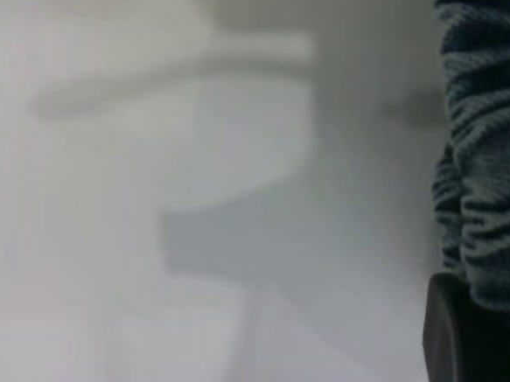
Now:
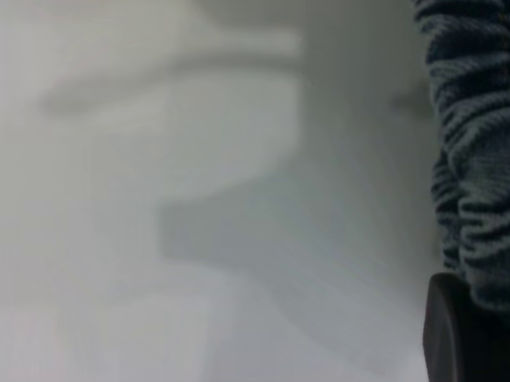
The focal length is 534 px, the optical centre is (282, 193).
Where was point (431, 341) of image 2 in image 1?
on the gripper
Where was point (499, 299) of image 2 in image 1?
on the gripper
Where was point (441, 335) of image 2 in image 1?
on the gripper
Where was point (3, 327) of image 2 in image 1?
out of view
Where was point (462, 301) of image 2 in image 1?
on the gripper
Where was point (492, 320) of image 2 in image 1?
on the gripper
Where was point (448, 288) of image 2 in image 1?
on the gripper
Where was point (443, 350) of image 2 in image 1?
on the gripper
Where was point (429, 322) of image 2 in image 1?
on the gripper
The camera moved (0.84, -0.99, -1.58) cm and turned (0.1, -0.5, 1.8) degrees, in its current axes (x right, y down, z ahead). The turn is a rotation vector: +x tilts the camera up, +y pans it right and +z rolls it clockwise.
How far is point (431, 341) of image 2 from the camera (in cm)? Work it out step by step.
Same point in image 1: it moves with the camera, so can't triangulate
Estimated depth ≈ 12.5 cm
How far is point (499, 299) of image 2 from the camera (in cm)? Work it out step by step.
Same point in image 1: it moves with the camera, so can't triangulate
Estimated depth ≈ 10.5 cm
